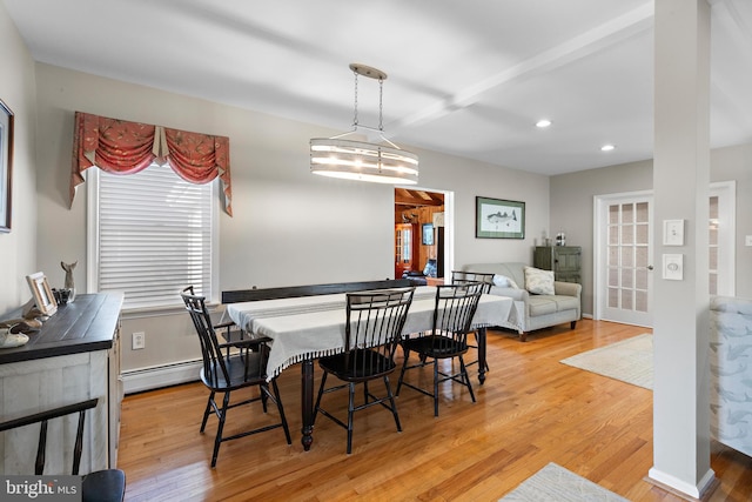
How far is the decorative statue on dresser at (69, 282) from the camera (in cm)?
228.3
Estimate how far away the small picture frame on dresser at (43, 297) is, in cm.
179.0
